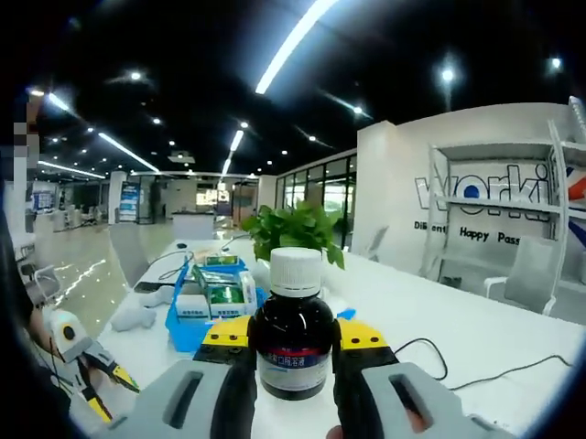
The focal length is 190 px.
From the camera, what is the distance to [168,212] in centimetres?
531.2

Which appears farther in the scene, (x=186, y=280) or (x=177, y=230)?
(x=177, y=230)

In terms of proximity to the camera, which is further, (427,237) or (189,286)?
(427,237)

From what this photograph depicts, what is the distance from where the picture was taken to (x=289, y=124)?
3673 millimetres

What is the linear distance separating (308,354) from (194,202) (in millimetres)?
6646

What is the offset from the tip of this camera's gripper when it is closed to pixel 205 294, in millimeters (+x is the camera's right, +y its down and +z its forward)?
(-216, 93, 235)

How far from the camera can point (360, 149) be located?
121.61 inches

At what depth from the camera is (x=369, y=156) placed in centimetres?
289.6

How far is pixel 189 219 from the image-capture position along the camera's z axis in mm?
3886

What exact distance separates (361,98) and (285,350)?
3.29m

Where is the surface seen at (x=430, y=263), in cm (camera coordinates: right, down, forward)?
(163.0, 48.4, 200.6)

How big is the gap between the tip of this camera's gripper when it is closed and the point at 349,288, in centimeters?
61.6

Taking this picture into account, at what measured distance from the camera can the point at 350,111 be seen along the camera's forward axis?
9.521 feet

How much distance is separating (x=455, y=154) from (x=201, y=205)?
6474mm

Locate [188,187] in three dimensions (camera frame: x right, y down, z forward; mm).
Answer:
(-3741, -1276, 5570)

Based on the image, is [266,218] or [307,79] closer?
[266,218]

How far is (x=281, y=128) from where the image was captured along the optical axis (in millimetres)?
3872

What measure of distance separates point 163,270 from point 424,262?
83.89 inches

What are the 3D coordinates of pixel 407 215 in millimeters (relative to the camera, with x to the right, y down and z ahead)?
(1523, -142, 2462)

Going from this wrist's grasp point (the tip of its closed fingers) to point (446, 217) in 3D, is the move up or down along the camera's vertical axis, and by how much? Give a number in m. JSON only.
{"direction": "up", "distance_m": 0.156}

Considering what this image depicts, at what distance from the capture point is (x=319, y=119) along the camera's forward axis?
3349 mm

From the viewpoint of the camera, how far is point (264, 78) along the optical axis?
176.4 cm

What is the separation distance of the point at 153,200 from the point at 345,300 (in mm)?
6886

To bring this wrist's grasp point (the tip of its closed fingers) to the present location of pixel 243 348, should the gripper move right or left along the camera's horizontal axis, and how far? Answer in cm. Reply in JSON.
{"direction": "left", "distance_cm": 3.6}

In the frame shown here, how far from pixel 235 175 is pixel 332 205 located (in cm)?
339.3

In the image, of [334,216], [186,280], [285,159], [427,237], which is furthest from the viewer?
[285,159]

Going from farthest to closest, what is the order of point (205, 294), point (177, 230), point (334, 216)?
point (177, 230), point (334, 216), point (205, 294)
